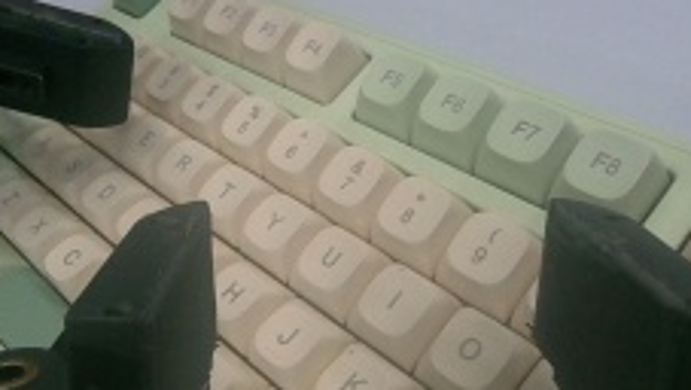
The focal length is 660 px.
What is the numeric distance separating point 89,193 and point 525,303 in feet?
0.397

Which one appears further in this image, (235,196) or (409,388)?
(235,196)

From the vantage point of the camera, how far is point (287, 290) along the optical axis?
5.80 inches

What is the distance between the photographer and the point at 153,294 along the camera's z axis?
72 mm

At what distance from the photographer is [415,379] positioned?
0.128m

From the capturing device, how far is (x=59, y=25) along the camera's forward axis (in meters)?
0.169

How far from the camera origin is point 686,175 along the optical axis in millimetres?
136

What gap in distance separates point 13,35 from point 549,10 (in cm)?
16.3

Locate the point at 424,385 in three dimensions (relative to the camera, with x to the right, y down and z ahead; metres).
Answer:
(0.015, 0.037, 0.126)

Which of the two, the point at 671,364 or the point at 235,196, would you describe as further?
the point at 235,196

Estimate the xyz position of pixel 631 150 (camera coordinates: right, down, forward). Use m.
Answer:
(0.056, -0.008, 0.132)

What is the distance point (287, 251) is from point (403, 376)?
0.041 m

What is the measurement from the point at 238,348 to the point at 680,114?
0.135 m

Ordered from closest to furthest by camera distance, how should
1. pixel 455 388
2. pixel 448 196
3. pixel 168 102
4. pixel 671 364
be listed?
pixel 671 364
pixel 455 388
pixel 448 196
pixel 168 102

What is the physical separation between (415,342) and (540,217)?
3.8 cm

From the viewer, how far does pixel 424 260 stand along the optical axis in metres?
0.140

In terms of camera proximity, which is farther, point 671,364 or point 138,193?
point 138,193

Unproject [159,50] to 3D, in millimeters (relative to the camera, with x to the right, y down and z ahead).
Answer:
(-58, -44, 209)

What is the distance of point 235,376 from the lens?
13.6cm

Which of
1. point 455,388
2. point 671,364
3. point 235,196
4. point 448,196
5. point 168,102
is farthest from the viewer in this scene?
point 168,102

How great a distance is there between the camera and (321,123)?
0.167m

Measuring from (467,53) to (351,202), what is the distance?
0.096m

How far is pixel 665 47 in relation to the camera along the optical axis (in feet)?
0.663
